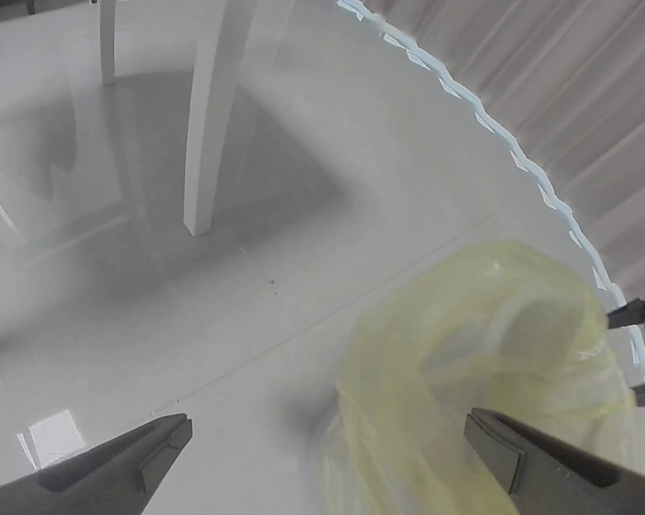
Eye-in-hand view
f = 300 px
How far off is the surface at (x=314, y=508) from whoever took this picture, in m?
0.251
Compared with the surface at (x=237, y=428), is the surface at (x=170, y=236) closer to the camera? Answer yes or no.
No
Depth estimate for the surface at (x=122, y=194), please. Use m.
0.338
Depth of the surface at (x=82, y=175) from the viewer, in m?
0.327
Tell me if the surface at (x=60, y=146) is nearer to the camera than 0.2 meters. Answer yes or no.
No
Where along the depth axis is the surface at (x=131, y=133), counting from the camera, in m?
0.390
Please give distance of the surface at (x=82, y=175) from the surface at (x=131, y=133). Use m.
0.105
